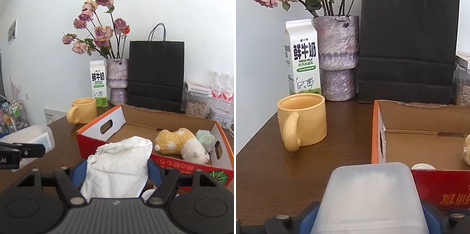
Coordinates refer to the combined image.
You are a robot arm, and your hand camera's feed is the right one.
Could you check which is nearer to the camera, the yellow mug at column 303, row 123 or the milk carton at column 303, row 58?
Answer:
yellow mug
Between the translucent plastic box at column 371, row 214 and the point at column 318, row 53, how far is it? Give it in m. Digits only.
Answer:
0.570
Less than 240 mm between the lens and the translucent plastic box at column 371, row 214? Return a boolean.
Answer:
true
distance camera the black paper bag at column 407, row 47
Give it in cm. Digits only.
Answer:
58.9
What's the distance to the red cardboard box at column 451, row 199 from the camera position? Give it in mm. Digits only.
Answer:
266
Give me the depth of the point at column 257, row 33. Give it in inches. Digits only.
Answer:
28.9
